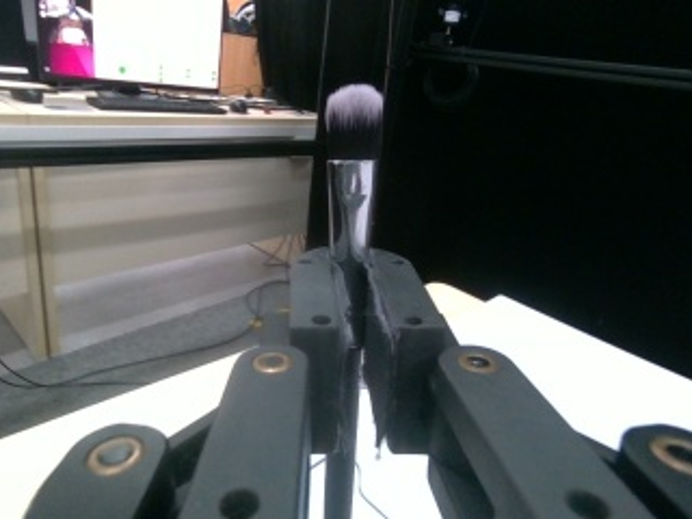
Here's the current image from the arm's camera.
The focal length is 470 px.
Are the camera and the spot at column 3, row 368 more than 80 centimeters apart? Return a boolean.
True
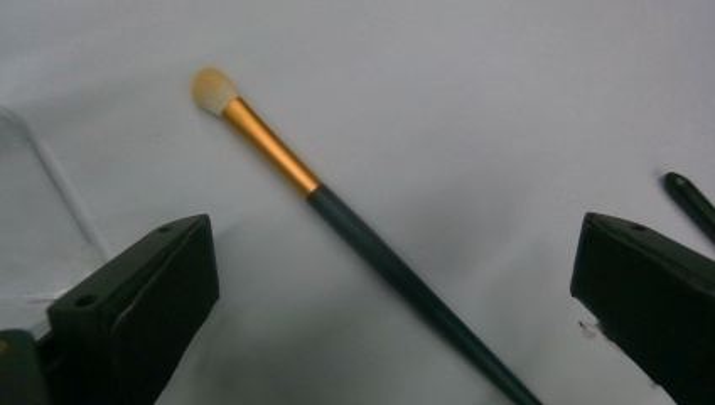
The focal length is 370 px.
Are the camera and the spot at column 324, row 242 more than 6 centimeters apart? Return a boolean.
True
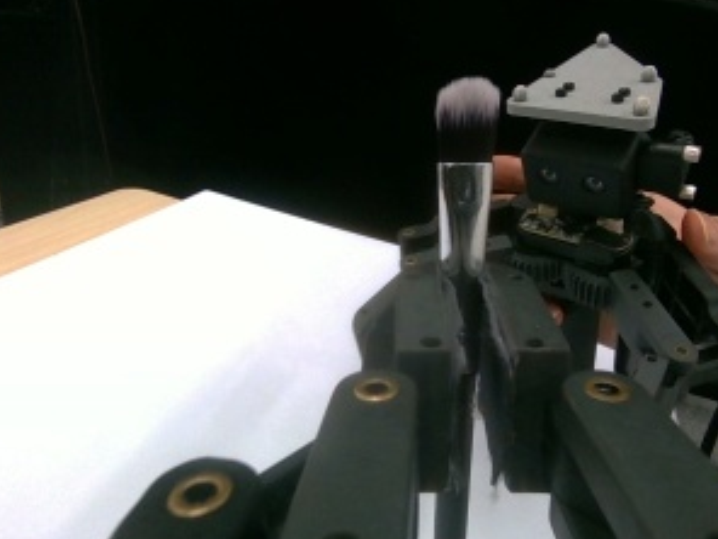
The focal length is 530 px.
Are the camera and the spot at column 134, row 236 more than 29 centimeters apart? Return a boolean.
True
